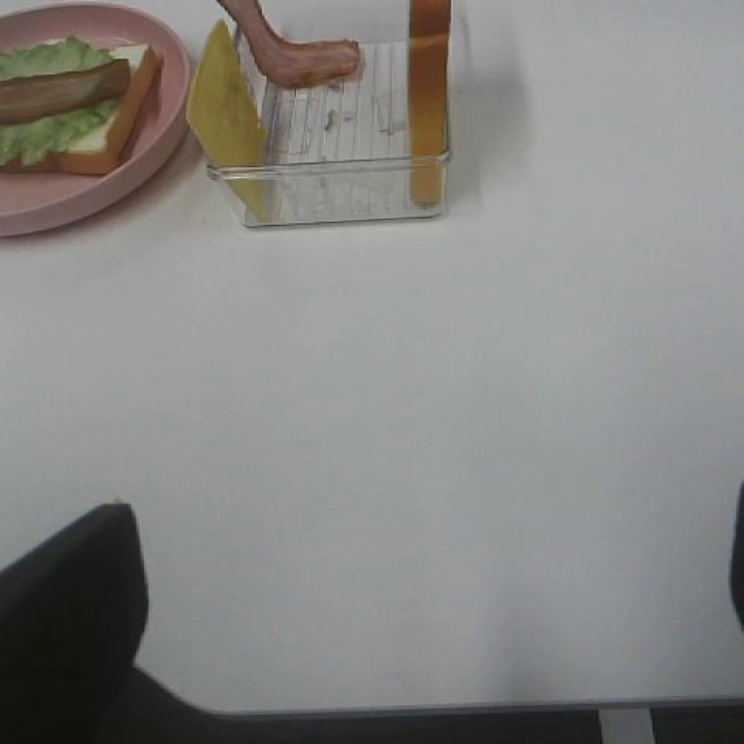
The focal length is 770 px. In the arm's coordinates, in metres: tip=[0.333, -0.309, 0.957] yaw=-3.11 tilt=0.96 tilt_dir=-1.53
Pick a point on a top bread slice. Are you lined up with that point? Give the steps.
Top bread slice: at (430, 93)
Spot straight below the gripper: (418, 743)
Error right in the image ≈ 0.005 m
Error up in the image ≈ 0.277 m
Image right, in the arm's axes = (cos(yaw), sin(yaw)) = (cos(-3.11), sin(-3.11)) = (-1.000, -0.032)
Image up, in the arm's axes = (-sin(yaw), cos(yaw)) = (0.032, -1.000)
Move = error right × image right + error up × image up = 0.005 × (-1.000, -0.032) + 0.277 × (0.032, -1.000) = (0.004, -0.277) m
New position = tip + move = (0.333, -0.309) + (0.004, -0.277) = (0.337, -0.586) m
Distance to move = √(0.004² + (-0.277)²) = 0.277 m
Lined up (within 0.02 m)? 0.277 ≥ 0.02, so no
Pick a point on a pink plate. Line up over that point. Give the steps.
Pink plate: at (62, 208)
Spot straight below the gripper: (418, 743)
Error right in the image ≈ -0.201 m
Error up in the image ≈ 0.269 m
Image right, in the arm's axes = (cos(yaw), sin(yaw)) = (cos(-3.11), sin(-3.11)) = (-1.000, -0.032)
Image up, in the arm's axes = (-sin(yaw), cos(yaw)) = (0.032, -1.000)
Move = error right × image right + error up × image up = -0.201 × (-1.000, -0.032) + 0.269 × (0.032, -1.000) = (0.210, -0.263) m
New position = tip + move = (0.333, -0.309) + (0.210, -0.263) = (0.543, -0.572) m
Distance to move = √(0.210² + (-0.263)²) = 0.337 m
Lined up to begin with (within 0.02 m)? 0.337 ≥ 0.02, so no
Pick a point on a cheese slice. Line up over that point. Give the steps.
Cheese slice: at (225, 93)
Spot straight below the gripper: (418, 743)
Error right in the image ≈ -0.108 m
Error up in the image ≈ 0.317 m
Image right, in the arm's axes = (cos(yaw), sin(yaw)) = (cos(-3.11), sin(-3.11)) = (-1.000, -0.032)
Image up, in the arm's axes = (-sin(yaw), cos(yaw)) = (0.032, -1.000)
Move = error right × image right + error up × image up = -0.108 × (-1.000, -0.032) + 0.317 × (0.032, -1.000) = (0.118, -0.314) m
New position = tip + move = (0.333, -0.309) + (0.118, -0.314) = (0.451, -0.623) m
Distance to move = √(0.118² + (-0.314)²) = 0.335 m
Lined up to begin with (within 0.02 m)? 0.335 ≥ 0.02, so no
